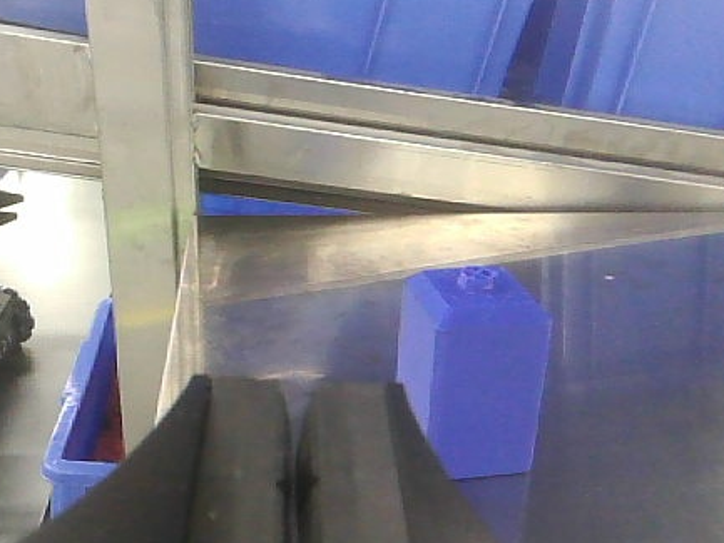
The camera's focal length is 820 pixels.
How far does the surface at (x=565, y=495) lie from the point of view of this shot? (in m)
0.328 m
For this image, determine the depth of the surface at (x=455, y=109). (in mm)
630 mm
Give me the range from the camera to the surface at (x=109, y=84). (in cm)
51.6 cm
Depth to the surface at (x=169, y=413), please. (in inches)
3.9 in
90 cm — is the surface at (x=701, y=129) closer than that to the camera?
yes
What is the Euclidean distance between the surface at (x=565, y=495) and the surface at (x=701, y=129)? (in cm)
44.9 cm
